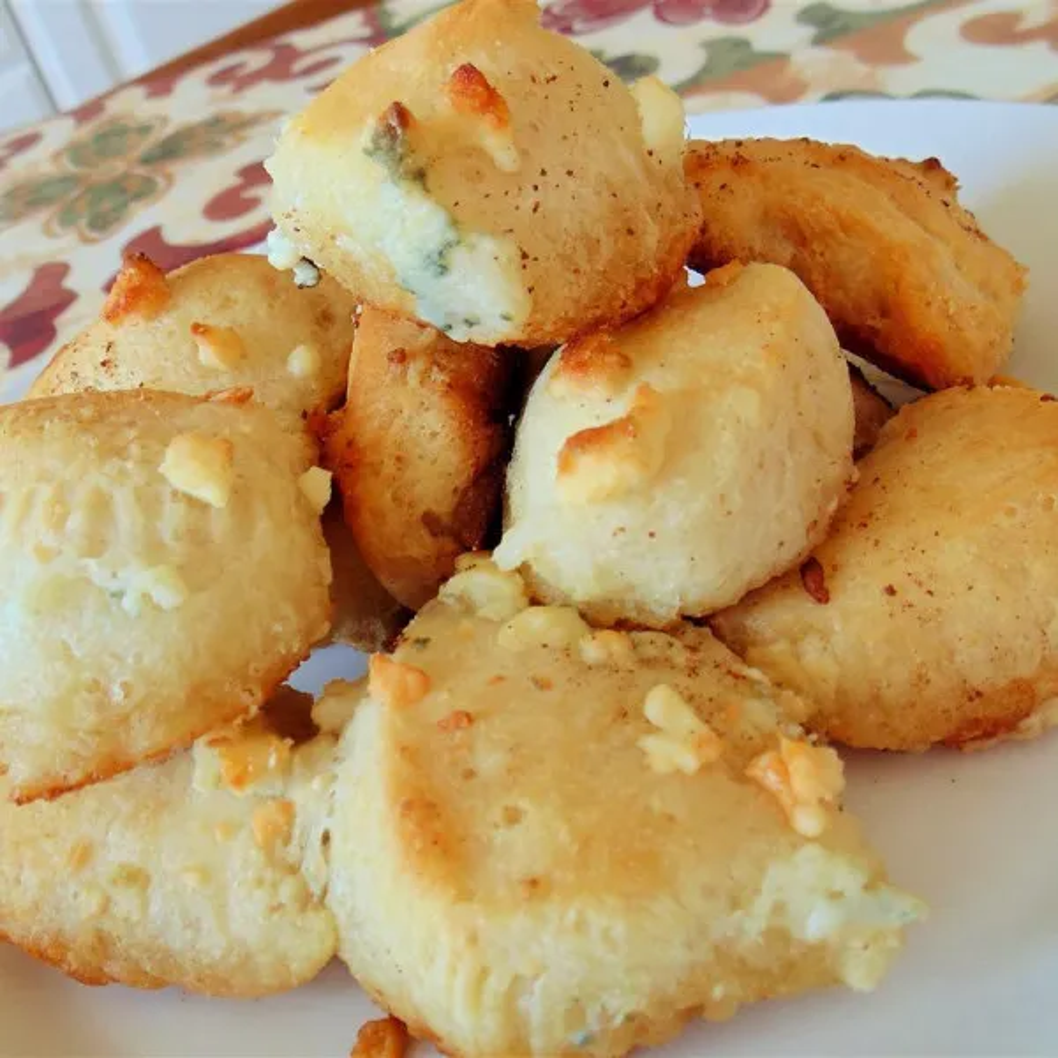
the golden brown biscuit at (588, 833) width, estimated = 6 centimeters
